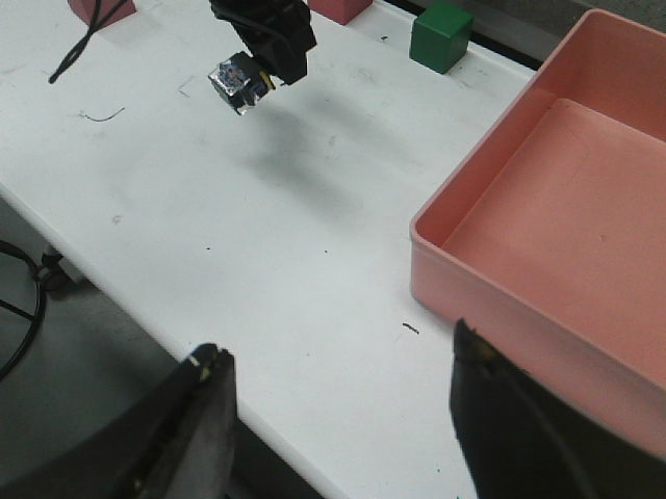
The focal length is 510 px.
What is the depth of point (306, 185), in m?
0.501
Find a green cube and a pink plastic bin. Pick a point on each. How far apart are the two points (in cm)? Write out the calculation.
Green cube: pixel (442, 30), depth ≈ 54.3 cm
Pink plastic bin: pixel (539, 241), depth ≈ 45.8 cm
Difference across the image ≈ 23.2 cm
Depth difference = 54.3 − 45.8 = 8.5 cm
Distance = √(difference across the image² + depth difference²) = √(23.2² + 8.5²) = 24.7 cm
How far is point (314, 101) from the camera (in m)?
0.563
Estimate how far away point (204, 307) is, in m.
0.433
